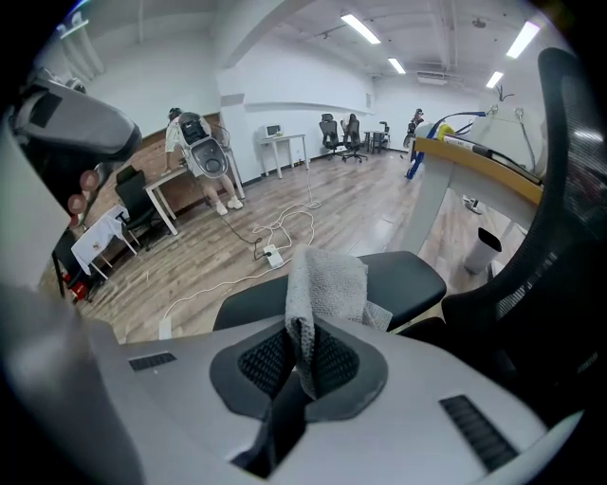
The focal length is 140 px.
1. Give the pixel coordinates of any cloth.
x=323, y=287
